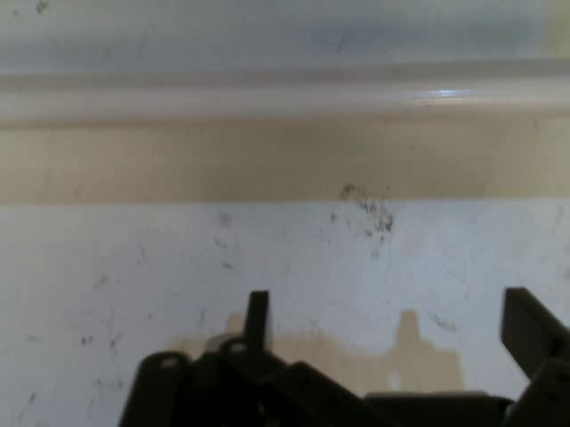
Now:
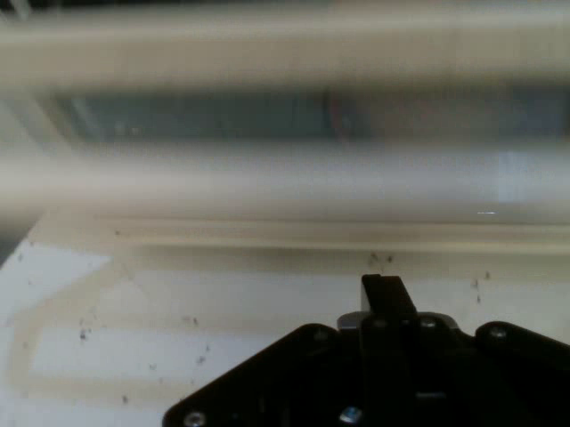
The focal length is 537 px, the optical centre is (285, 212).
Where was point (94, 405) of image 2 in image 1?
out of view
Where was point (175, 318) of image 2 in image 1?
out of view
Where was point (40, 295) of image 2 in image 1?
out of view
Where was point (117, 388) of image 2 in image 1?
out of view
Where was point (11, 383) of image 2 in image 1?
out of view
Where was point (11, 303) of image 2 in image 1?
out of view
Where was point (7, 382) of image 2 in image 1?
out of view
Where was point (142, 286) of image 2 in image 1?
out of view
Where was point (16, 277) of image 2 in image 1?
out of view
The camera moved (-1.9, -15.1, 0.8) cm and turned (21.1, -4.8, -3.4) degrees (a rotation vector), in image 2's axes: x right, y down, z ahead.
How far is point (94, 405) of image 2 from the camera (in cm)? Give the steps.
In image 1: out of view, so can't triangulate
Estimated depth ≈ 37.0 cm
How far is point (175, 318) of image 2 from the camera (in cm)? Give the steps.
In image 1: out of view, so can't triangulate
Estimated depth ≈ 39.8 cm
